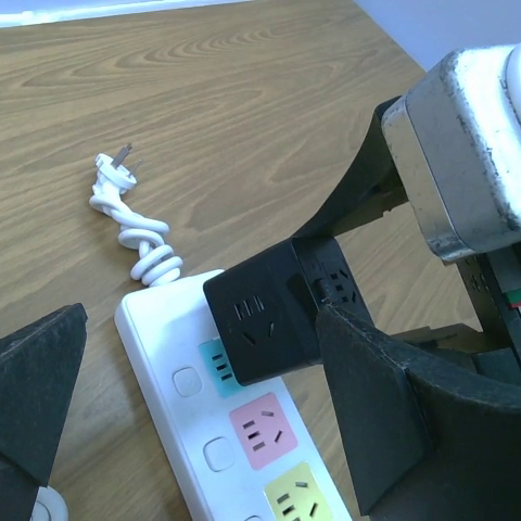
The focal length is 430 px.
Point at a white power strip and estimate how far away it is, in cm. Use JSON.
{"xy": [248, 464], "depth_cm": 22.8}
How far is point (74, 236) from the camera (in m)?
0.288
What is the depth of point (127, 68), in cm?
39.0
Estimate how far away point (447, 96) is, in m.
0.086
